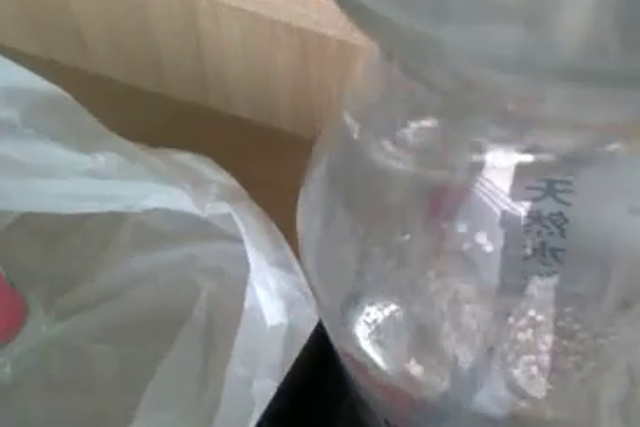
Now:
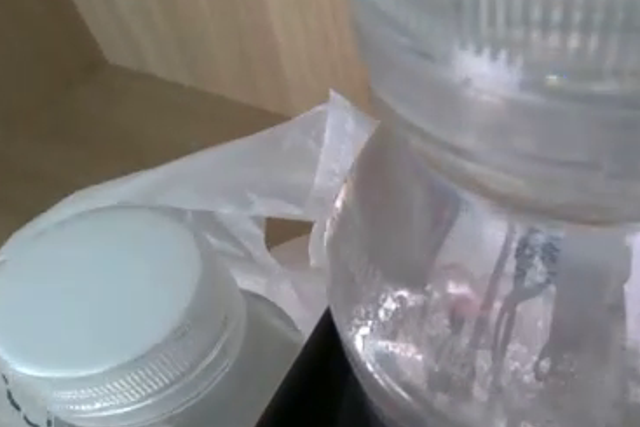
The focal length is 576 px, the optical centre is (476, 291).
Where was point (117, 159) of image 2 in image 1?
out of view
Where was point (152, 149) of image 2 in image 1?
out of view
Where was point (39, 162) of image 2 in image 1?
out of view
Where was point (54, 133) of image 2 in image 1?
out of view
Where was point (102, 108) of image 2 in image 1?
out of view
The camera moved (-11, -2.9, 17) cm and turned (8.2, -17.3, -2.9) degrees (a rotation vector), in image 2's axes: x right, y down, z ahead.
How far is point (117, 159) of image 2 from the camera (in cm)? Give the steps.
Match in image 1: out of view, so can't triangulate
Depth ≈ 37.2 cm
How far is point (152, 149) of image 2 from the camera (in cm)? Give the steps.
Match in image 1: out of view, so can't triangulate
Depth ≈ 37.9 cm
